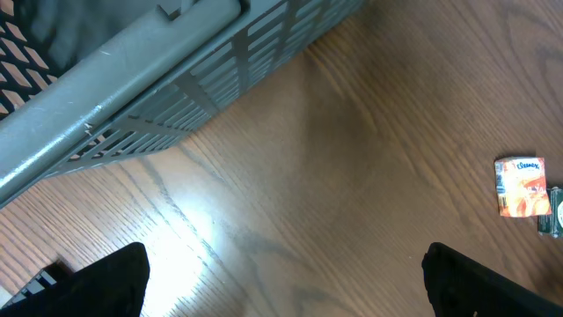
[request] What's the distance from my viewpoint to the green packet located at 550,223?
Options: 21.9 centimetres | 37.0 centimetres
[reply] 37.0 centimetres
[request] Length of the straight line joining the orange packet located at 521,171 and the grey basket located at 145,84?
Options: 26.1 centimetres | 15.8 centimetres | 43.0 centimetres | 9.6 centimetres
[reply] 43.0 centimetres
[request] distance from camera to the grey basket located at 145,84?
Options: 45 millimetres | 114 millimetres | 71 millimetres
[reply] 114 millimetres
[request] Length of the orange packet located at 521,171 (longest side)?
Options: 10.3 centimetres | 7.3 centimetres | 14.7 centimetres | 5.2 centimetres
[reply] 7.3 centimetres
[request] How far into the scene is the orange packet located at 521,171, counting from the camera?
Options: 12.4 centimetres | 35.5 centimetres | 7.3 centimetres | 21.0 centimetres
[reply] 35.5 centimetres
